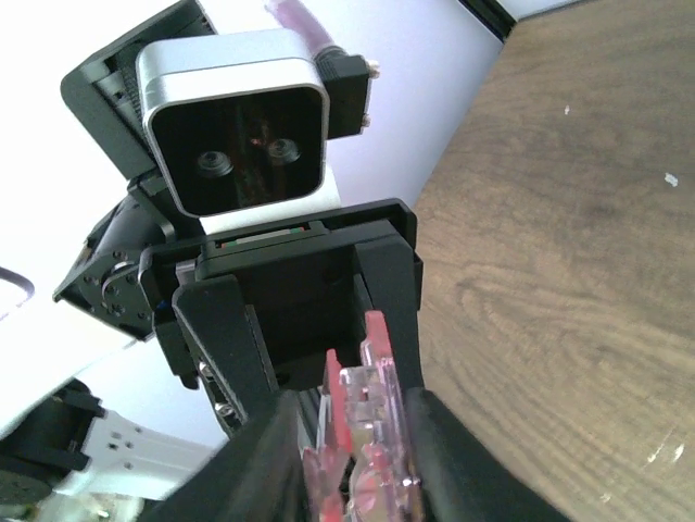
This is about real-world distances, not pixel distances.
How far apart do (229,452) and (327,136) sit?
8.1cm

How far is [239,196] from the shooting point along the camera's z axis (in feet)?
0.397

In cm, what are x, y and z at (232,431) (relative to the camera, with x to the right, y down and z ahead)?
(-3.9, 5.9, 14.6)

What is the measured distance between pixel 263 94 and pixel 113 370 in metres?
0.745

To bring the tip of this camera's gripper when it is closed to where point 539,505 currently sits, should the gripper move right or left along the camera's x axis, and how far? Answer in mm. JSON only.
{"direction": "right", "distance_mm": 23}

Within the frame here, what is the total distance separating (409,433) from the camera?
78 millimetres

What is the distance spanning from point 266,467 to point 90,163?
0.669m

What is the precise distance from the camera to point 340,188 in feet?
2.478

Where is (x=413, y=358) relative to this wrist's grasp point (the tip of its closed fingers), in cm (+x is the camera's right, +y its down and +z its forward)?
(1.8, -0.7, 2.6)

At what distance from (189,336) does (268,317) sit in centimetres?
3.2

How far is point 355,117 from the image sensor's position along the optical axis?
122 mm

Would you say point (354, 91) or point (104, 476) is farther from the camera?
point (104, 476)

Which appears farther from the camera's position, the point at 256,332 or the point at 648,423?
the point at 648,423

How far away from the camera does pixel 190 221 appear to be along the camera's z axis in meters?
0.225

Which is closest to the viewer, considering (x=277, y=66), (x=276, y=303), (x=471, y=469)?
(x=471, y=469)

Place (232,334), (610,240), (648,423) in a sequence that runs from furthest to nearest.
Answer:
(610,240) → (648,423) → (232,334)

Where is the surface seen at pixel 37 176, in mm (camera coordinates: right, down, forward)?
(-435, -119, 591)

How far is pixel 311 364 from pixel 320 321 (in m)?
0.019

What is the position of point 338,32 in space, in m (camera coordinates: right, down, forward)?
(-0.011, -0.366, 0.674)

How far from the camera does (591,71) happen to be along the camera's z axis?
0.518 metres

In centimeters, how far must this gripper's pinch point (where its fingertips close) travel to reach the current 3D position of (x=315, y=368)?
7.5

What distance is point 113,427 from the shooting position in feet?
1.286

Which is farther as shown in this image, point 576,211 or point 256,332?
point 576,211

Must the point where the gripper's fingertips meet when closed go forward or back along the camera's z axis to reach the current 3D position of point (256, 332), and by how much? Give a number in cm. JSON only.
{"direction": "forward", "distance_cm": 2.8}

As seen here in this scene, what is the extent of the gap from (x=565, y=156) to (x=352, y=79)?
0.473m

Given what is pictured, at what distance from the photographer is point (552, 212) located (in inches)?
18.95

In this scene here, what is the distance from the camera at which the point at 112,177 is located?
0.621 m
